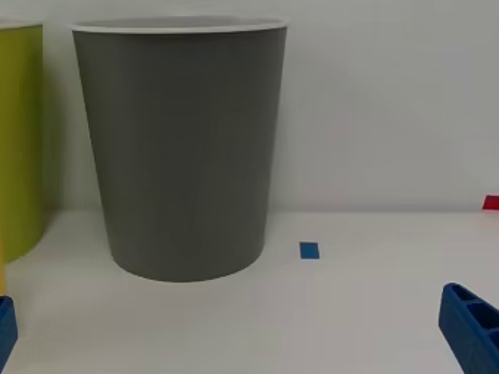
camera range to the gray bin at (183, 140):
0.484 m
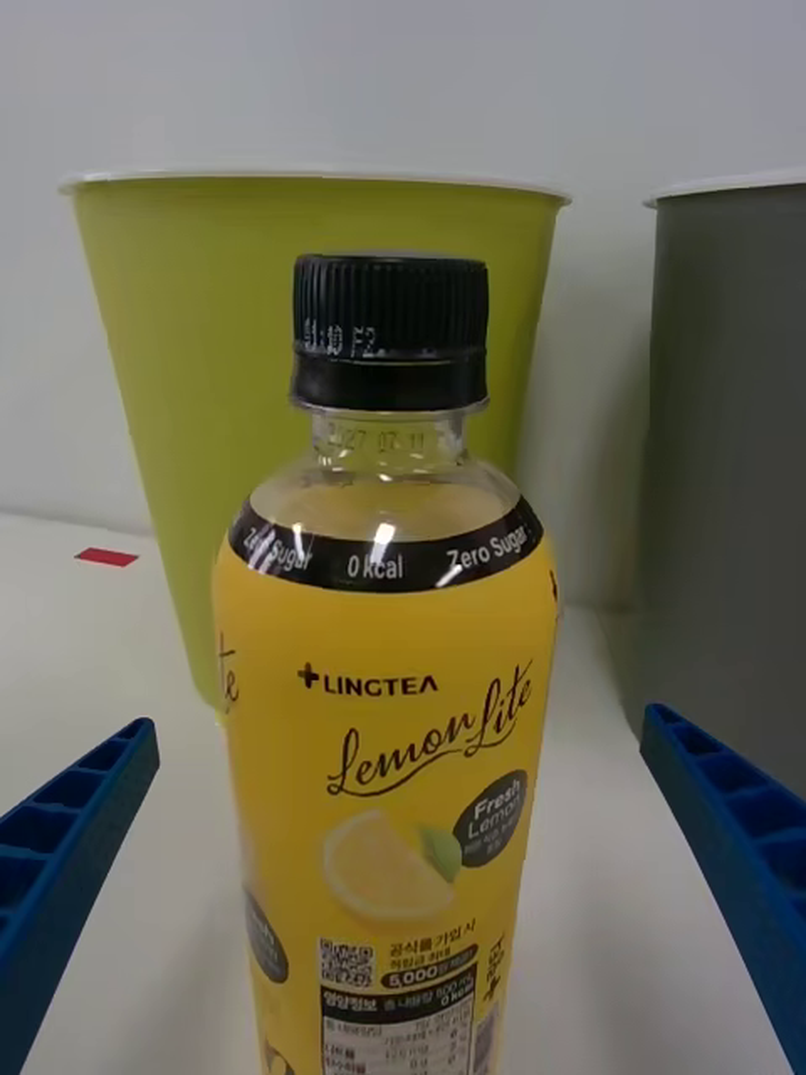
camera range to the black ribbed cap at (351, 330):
0.092 m
